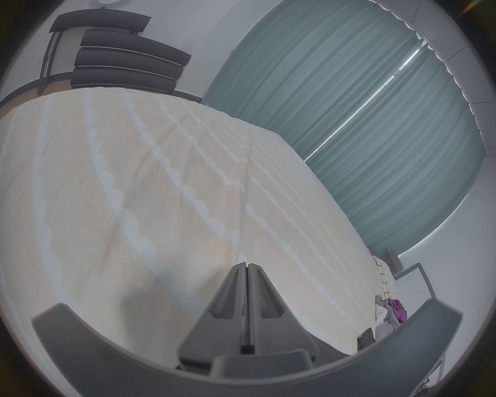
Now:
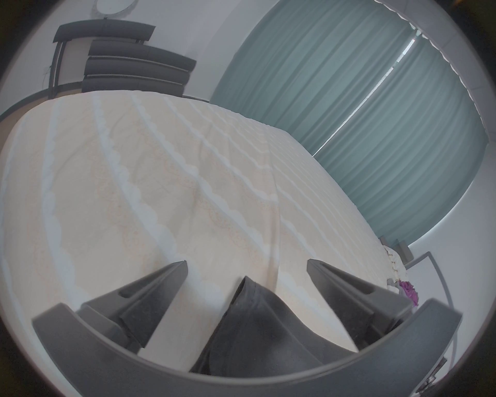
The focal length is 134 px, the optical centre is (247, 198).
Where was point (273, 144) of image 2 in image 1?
[259, 148]
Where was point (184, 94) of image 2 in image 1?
[176, 89]
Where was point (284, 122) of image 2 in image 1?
[278, 123]
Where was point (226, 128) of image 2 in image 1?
[196, 129]
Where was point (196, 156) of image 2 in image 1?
[131, 175]
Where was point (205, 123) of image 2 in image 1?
[167, 124]
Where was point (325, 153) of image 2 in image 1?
[319, 158]
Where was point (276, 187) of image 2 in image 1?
[247, 212]
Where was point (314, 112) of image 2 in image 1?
[310, 115]
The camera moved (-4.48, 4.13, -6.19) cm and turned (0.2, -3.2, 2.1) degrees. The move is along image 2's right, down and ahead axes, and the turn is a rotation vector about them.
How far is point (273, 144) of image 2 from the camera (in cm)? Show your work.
Same point in image 1: (259, 148)
Lens distortion: small
Corrected for the turn = (259, 148) rotated by (-0.2, 3.2, -2.1) degrees = (265, 148)
Disparity in x = 265 − 273 = -8 px, too small to triangulate
Depth ≈ 48.7 cm
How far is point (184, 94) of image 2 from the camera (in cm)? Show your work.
Same point in image 1: (176, 89)
Lens distortion: too large to triangulate
Depth ≈ 155.4 cm
